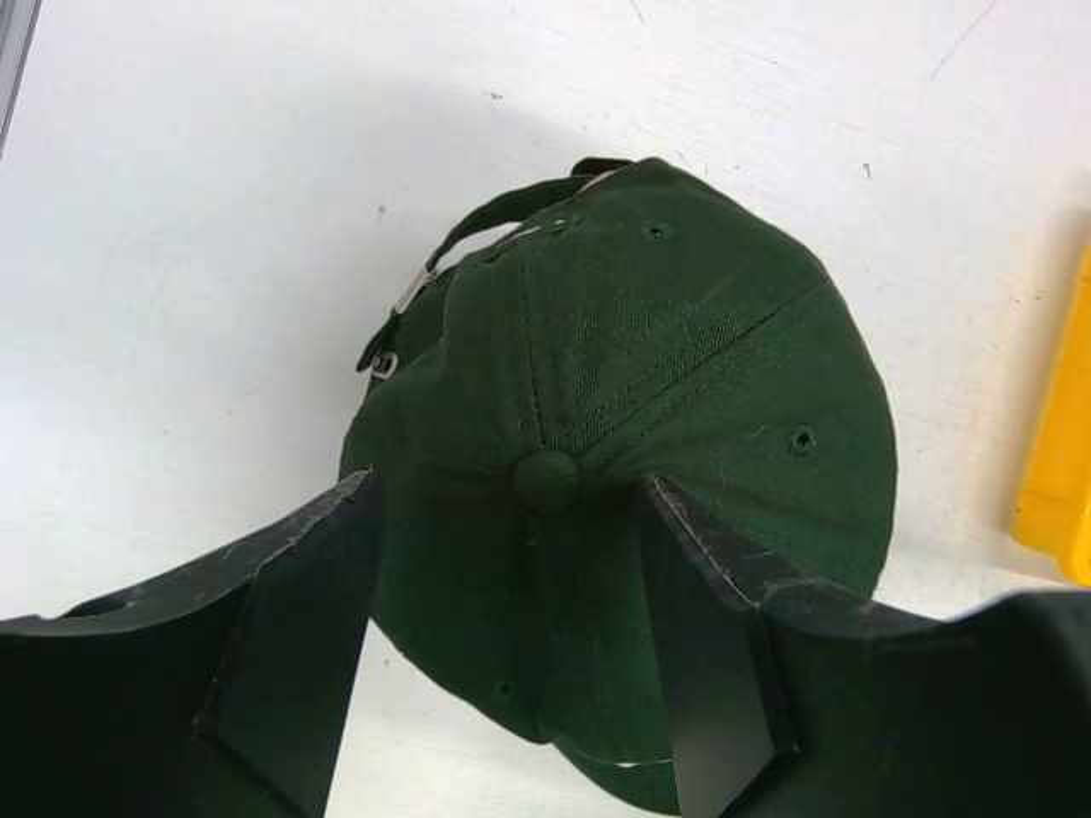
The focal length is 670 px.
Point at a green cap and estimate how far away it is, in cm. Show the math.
Location: (645, 331)
Opposite edges: (461, 695), (784, 233)
Size in pixels = sqrt((784 - 461)**2 + (695 - 233)**2) = 564 px
Actual size ~ 15.2 cm
Distance = focal length * actual size / size in pixels = 670 * 15.2 / 564 = 18.1 cm
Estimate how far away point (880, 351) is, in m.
0.445
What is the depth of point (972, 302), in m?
0.450
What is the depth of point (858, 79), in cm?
43.4
